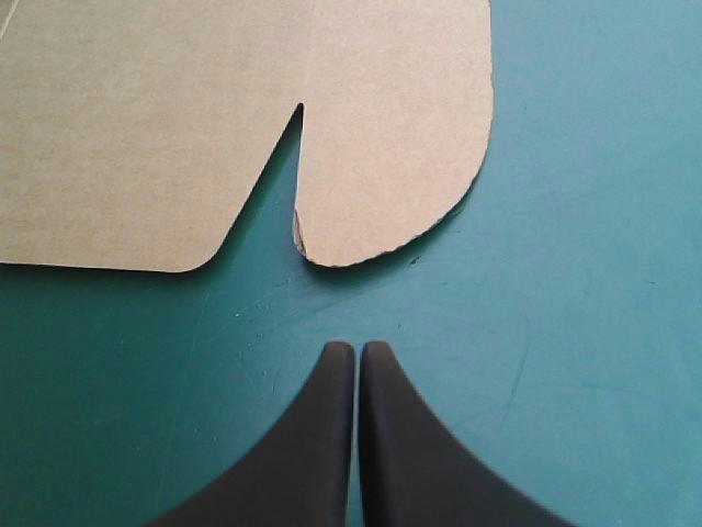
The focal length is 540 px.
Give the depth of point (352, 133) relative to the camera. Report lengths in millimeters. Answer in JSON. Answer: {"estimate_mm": 233}
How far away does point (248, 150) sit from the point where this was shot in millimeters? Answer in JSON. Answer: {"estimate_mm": 241}
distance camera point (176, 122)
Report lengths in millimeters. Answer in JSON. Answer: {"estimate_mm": 252}
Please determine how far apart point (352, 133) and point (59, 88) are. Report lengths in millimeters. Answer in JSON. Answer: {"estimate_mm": 150}
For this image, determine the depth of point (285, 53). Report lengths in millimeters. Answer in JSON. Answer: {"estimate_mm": 262}
